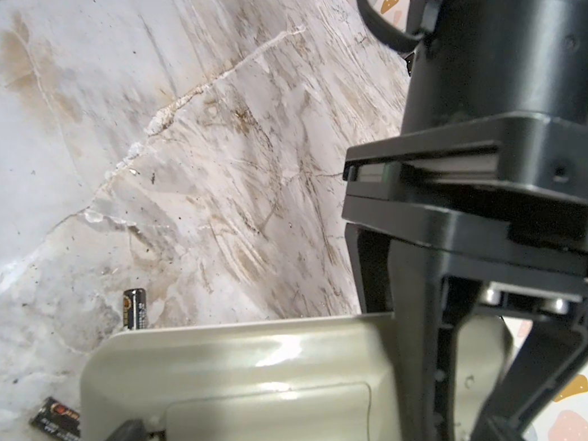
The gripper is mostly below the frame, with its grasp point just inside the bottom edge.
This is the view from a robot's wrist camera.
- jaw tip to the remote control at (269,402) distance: 14 millimeters.
